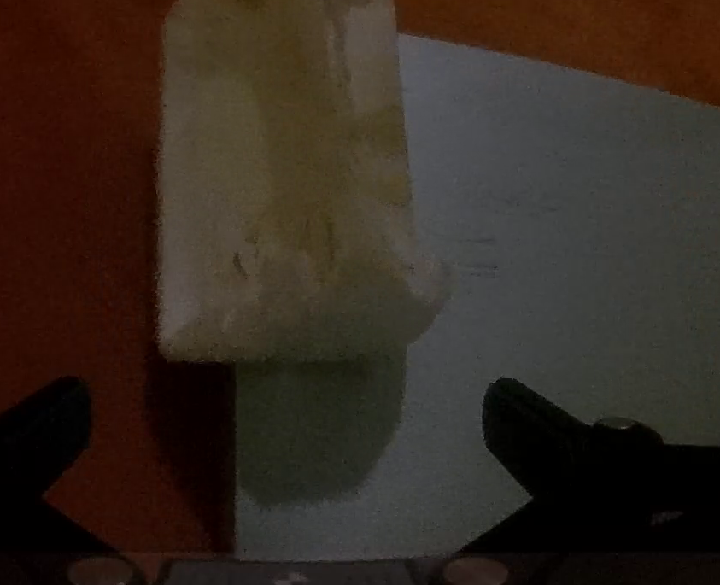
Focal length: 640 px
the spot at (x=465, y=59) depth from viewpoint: 32 cm.
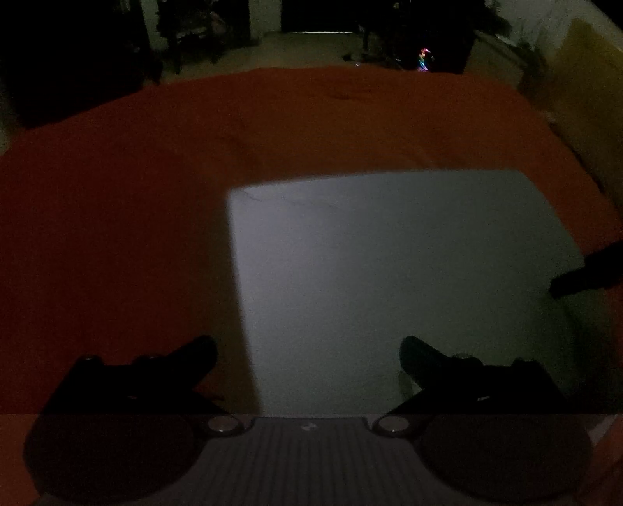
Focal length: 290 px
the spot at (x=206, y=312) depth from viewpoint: 28 cm.
